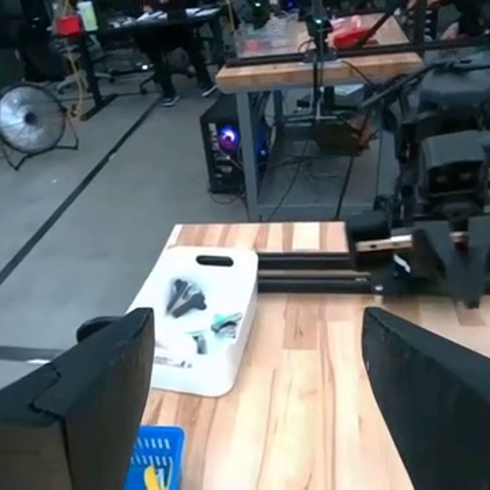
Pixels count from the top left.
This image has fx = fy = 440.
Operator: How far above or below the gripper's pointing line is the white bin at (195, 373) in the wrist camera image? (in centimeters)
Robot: 24.6 centimetres down in the tool frame.
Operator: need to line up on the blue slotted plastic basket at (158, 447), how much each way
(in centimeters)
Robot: Go 7.2 centimetres to the left and 27.7 centimetres down.
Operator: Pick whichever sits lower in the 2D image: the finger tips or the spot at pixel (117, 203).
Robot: In the 2D image, the finger tips appear lower than the spot at pixel (117, 203).
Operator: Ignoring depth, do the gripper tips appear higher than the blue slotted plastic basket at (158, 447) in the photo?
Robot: Yes.
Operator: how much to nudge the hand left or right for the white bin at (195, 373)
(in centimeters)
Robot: That's 4.0 centimetres to the left.
